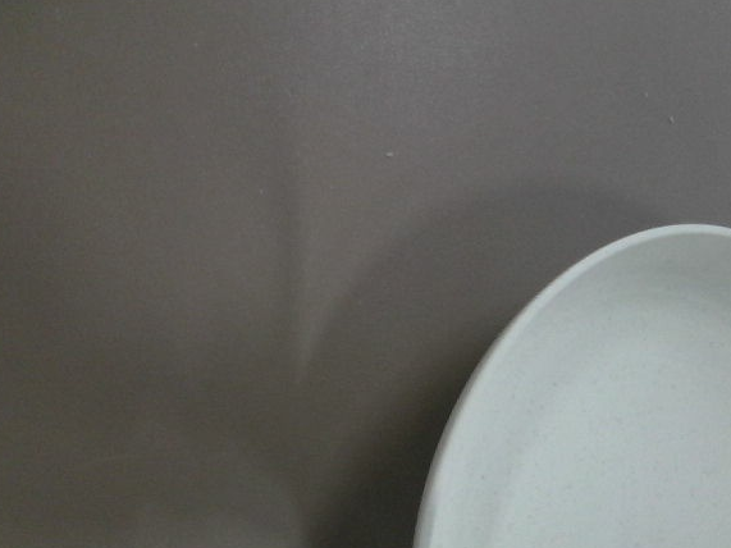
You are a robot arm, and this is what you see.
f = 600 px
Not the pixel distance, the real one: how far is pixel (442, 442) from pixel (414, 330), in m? 0.036 meters
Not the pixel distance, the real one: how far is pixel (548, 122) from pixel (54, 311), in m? 0.173 meters
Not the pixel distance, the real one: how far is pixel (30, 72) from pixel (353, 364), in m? 0.125 meters
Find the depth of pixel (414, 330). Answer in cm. 19.4 centimeters
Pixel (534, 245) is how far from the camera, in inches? 8.3 inches
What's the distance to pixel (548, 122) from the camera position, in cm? 21.7 centimeters
